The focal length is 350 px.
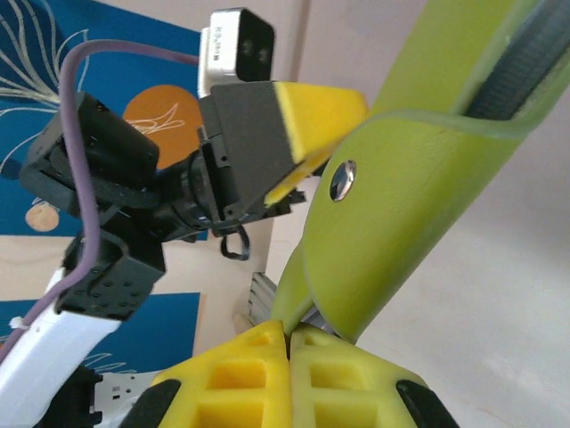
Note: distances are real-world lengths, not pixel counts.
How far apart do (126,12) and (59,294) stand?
531 mm

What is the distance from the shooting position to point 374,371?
6.6 cm

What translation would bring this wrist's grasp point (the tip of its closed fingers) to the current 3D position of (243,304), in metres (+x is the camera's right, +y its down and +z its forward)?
(-0.099, 0.188, 0.765)

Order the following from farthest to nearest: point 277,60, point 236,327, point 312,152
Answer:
1. point 236,327
2. point 277,60
3. point 312,152

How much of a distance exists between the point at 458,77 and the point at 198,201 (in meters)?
0.194

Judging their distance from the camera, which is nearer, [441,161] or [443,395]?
[441,161]

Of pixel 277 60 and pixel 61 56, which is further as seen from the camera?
pixel 277 60

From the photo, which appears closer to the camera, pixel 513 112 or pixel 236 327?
pixel 513 112

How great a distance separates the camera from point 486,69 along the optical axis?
0.058 metres

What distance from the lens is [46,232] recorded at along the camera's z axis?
0.626 meters

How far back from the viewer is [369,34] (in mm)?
533

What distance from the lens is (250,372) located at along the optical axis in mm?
73

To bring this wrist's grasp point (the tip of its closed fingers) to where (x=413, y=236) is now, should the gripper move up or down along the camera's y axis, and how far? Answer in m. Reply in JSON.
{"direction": "up", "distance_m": 0.029}

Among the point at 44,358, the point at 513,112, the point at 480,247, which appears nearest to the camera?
the point at 513,112

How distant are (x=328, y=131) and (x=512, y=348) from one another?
1.032 ft

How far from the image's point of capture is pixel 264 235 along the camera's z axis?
2.718 feet

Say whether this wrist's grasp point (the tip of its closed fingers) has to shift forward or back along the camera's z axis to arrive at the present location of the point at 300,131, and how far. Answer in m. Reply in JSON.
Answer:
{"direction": "forward", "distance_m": 0.047}

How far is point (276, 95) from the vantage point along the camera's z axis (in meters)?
0.142

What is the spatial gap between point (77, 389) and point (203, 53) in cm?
39.6

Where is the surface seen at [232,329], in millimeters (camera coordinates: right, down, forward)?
(-125, 285, 865)

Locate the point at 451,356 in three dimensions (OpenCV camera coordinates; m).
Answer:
(0.186, 0.157, 0.382)

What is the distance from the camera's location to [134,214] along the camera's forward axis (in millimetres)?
268

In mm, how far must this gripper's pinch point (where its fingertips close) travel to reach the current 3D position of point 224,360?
26

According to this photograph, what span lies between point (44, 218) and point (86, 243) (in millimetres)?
476

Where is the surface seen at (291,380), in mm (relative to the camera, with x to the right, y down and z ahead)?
(2, 30, 64)

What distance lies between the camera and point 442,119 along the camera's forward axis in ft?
0.197

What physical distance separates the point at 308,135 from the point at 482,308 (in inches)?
12.44
